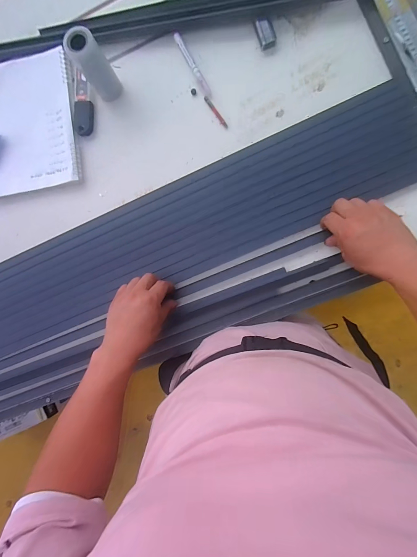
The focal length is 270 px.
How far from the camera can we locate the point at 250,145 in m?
0.484

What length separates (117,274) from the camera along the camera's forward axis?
19.83 inches

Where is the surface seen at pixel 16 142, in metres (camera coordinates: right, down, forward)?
(-0.373, -0.265, 0.530)

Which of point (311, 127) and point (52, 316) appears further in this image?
point (52, 316)

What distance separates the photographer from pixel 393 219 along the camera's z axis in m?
0.366

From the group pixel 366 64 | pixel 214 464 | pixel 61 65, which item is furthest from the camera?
pixel 61 65

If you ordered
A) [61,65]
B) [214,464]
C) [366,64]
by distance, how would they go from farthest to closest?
[61,65]
[366,64]
[214,464]

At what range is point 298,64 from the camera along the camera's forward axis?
470mm

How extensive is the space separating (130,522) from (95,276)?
1.248 ft

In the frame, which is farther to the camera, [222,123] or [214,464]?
[222,123]

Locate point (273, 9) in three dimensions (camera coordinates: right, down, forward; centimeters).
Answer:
(11.1, -46.1, 46.7)

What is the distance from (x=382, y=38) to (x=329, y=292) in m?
0.425

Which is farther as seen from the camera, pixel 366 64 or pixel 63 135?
pixel 63 135

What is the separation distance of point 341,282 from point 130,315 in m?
0.335

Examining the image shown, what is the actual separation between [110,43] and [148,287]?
47.2 cm

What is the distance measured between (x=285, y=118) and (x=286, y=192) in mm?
130

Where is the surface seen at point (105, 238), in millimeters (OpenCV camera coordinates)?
(-190, -74, 503)

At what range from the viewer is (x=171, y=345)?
0.476 metres

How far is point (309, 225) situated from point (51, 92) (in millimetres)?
540

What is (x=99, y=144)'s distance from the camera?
517 mm

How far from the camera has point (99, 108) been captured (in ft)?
1.696

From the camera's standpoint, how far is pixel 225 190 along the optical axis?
0.487 metres

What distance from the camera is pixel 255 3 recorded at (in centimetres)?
47.1
